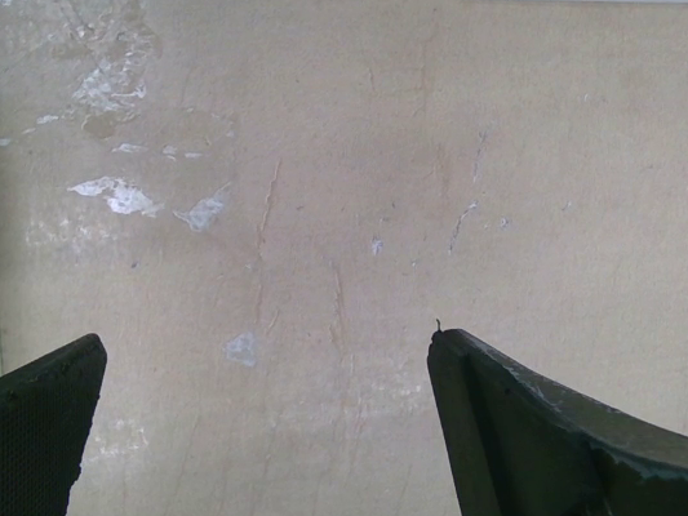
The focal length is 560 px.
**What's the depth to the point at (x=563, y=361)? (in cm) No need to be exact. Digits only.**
32

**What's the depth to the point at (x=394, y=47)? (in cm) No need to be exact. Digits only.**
28

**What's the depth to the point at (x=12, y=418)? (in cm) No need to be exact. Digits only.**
9

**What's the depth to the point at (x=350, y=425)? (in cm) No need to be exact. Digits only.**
29

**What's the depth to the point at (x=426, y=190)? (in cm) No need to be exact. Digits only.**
29

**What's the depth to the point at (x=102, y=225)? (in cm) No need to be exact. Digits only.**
25

